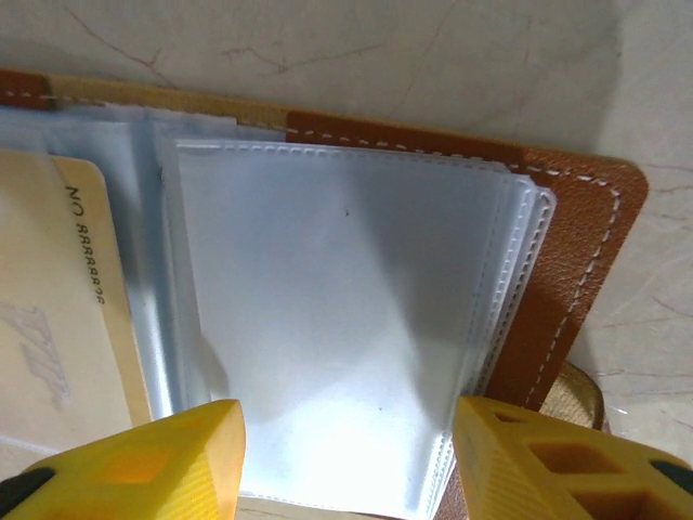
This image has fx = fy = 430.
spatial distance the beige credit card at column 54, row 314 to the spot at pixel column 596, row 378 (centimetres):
11.8
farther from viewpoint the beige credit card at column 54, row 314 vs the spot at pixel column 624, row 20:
beige credit card at column 54, row 314
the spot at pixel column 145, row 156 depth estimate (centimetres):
7.6
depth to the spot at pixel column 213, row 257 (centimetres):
8.2
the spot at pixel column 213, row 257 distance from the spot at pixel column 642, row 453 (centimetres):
7.9
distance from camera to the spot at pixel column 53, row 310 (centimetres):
9.1
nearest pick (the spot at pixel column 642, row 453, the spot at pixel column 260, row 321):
spot at pixel column 642, row 453
